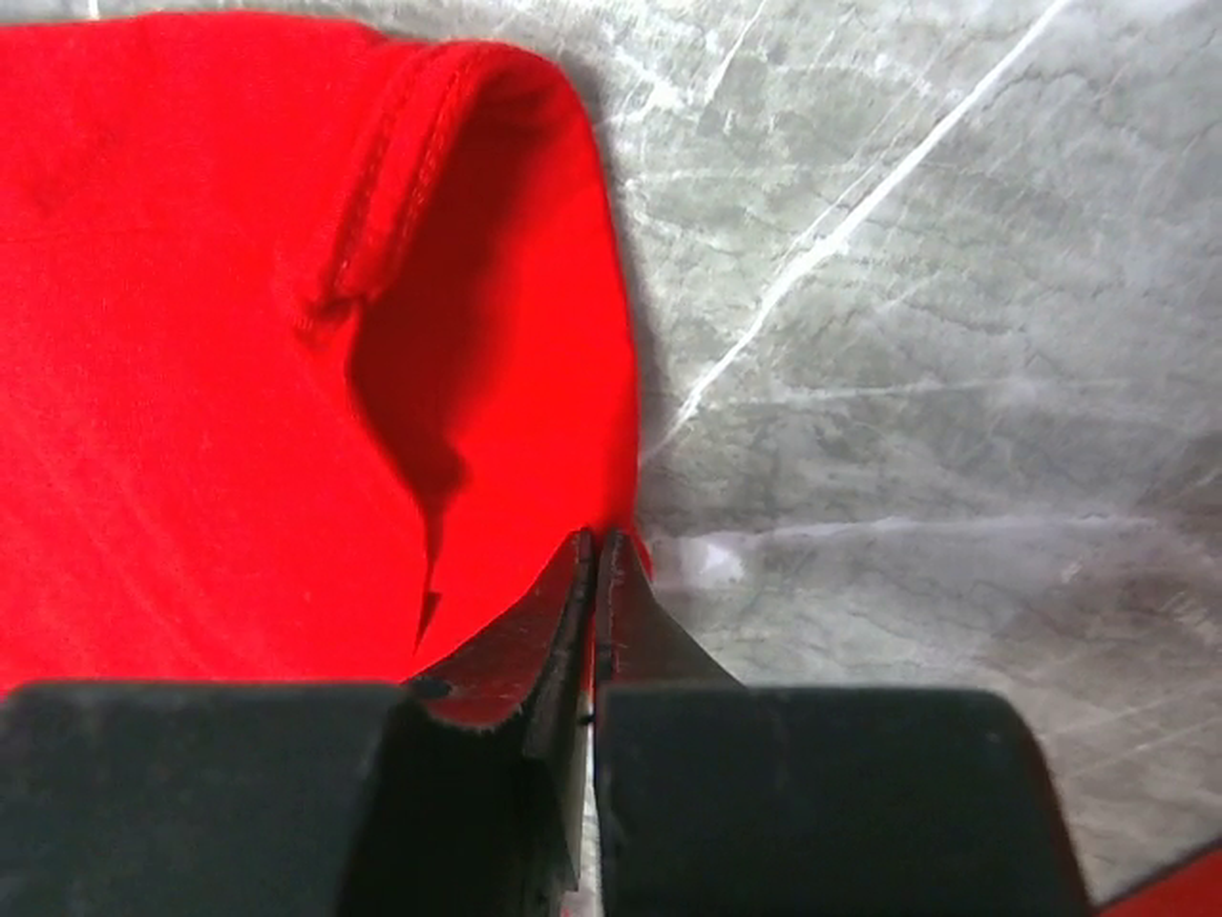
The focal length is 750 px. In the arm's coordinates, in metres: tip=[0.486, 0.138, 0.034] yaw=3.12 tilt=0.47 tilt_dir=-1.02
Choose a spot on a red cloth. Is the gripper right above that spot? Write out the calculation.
Red cloth: pixel (319, 371)
Going straight down, the gripper lands at: (611, 525)
Gap right in the image ≈ -0.062 m
Gap up in the image ≈ 0.029 m
Image right, in the arm's axes = (cos(yaw), sin(yaw)) = (cos(3.12), sin(3.12)) = (-1.000, 0.022)
Image up, in the arm's axes = (-sin(yaw), cos(yaw)) = (-0.022, -1.000)
Move = gap right * image right + gap up * image up = -0.062 * (-1.000, 0.022) + 0.029 * (-0.022, -1.000) = (0.061, -0.030) m
Target = tip + move = (0.486, 0.138) + (0.061, -0.030) = (0.547, 0.108) m
Distance to move = sqrt(0.061^2 + (-0.030)^2) = 0.068 m
Lined up (within 0.02 m)? 0.068 >= 0.02, so no
